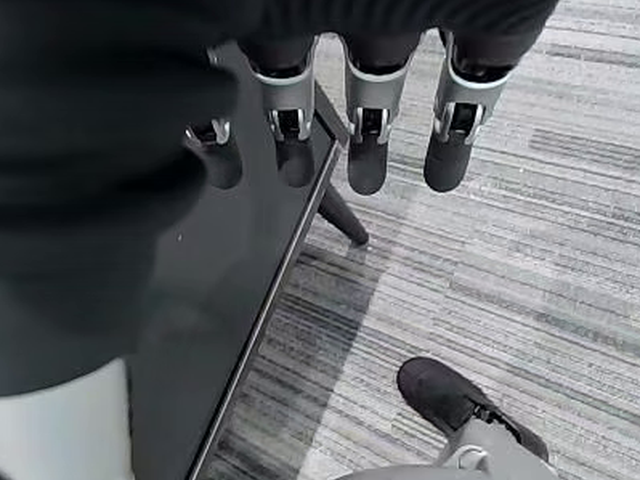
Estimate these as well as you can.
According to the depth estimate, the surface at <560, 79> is 66 cm from the camera.
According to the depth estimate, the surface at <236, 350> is 44 cm from the camera.
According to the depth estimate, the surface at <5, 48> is 5 cm from the camera.
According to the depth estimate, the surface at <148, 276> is 8 cm from the camera.
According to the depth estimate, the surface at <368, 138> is 17 cm from the camera.
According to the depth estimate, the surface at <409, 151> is 71 cm from the camera.
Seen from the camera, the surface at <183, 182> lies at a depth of 8 cm.
